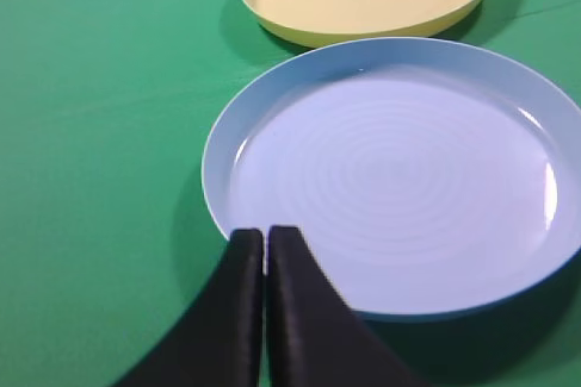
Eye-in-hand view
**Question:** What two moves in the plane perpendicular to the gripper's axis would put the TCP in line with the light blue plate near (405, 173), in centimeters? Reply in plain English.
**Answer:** Move 7.6 centimeters right and 6.9 centimeters down.

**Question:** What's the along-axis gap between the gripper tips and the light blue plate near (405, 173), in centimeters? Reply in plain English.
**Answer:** Approx. 18.3 centimeters.

